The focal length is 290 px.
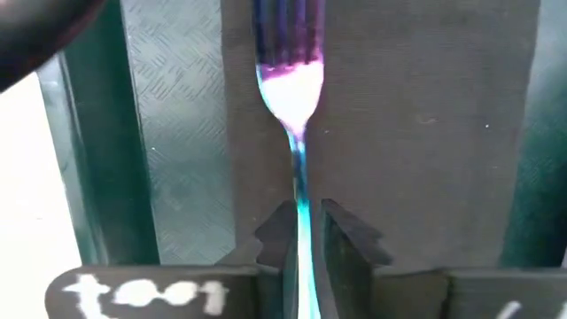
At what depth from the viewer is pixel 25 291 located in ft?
0.42

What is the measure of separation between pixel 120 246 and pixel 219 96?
0.247 ft

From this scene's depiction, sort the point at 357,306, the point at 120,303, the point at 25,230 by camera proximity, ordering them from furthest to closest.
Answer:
the point at 25,230 > the point at 357,306 > the point at 120,303

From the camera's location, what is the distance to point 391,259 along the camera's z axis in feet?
0.20

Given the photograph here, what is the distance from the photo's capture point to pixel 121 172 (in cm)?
11.5

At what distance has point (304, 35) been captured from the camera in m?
0.10

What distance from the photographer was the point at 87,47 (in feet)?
0.33

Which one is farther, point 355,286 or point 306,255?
point 306,255

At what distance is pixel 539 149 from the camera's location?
5.14 inches

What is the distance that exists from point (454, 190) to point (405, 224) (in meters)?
0.03

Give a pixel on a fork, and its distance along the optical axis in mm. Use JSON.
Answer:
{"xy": [294, 84], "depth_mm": 109}

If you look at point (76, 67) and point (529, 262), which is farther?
point (529, 262)

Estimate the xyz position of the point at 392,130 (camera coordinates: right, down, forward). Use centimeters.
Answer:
(4.6, -1.4, 12.4)

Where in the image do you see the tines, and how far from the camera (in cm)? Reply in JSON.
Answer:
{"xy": [285, 35], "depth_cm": 10.4}

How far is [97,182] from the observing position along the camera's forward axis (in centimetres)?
11.1

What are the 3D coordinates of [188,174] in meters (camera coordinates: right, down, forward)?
(-0.041, 0.005, 0.120)

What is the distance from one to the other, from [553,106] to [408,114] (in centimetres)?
6.7

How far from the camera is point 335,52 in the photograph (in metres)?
0.12

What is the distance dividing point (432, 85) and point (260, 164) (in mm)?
80

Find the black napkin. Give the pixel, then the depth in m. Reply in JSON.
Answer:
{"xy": [416, 133], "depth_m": 0.125}
